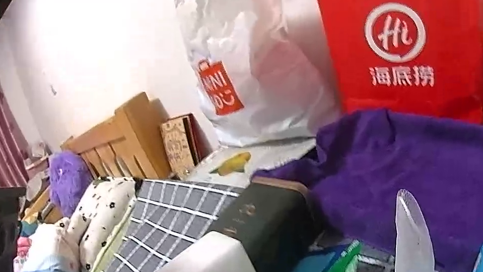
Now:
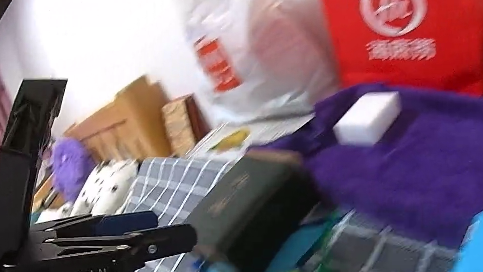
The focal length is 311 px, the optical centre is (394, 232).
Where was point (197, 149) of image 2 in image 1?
[198, 170]
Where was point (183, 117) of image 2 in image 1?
[182, 136]
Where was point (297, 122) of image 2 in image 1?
[299, 147]
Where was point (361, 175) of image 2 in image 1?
[366, 203]
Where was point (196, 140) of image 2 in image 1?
[195, 159]
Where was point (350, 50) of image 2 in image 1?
[352, 76]
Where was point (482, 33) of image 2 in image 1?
[482, 60]
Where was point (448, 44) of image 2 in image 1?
[449, 71]
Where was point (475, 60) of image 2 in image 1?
[475, 87]
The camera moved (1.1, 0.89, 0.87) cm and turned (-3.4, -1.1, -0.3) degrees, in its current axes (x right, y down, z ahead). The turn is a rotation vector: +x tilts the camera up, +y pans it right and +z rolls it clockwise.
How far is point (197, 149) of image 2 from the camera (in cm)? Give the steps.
Same point in image 1: (198, 170)
Lens distortion: too large to triangulate
Depth ≈ 47.1 cm
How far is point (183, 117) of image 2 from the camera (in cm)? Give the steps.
Same point in image 1: (182, 136)
Lens distortion: too large to triangulate
Depth ≈ 70.4 cm
